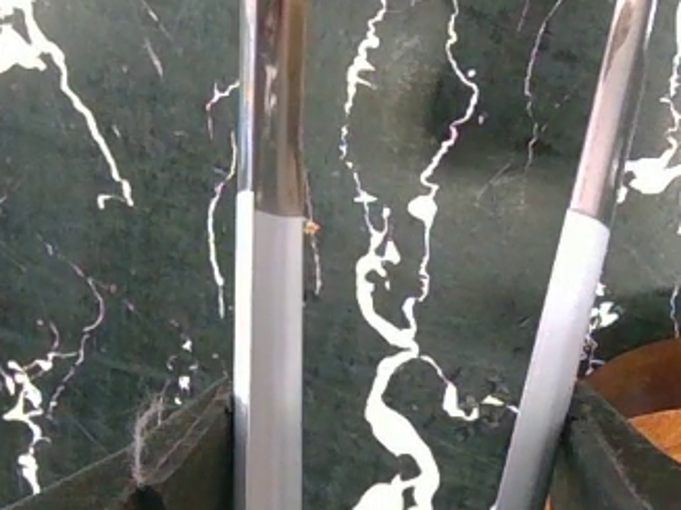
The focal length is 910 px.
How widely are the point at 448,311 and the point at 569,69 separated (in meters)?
0.071

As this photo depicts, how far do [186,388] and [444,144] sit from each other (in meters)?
0.110

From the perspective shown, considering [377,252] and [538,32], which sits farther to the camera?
[377,252]

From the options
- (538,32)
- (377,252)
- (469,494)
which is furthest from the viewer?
(469,494)

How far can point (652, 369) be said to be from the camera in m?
0.215

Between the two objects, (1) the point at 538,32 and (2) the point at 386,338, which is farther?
(2) the point at 386,338

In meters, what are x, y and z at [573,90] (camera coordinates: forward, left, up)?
(0.206, -0.054, 0.038)

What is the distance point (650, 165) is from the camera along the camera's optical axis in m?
0.208

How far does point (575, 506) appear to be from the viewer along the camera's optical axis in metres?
0.126

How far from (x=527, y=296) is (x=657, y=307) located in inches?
1.30

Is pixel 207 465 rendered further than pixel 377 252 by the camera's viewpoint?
No

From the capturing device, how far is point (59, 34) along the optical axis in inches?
9.28

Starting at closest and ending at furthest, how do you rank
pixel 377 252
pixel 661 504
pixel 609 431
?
pixel 661 504
pixel 609 431
pixel 377 252

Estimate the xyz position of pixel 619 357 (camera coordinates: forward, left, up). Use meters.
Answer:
(0.230, -0.074, -0.027)

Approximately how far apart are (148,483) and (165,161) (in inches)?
5.99

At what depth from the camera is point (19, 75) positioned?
0.244 m

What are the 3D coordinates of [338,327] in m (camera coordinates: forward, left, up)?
(0.250, 0.000, -0.020)

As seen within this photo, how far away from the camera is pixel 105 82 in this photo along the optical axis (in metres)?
0.238

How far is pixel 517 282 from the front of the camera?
0.230 m

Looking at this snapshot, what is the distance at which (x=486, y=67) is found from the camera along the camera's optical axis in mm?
209

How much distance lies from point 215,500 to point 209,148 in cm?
12.8

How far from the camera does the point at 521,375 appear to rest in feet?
0.789

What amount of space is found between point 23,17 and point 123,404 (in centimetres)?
11.5
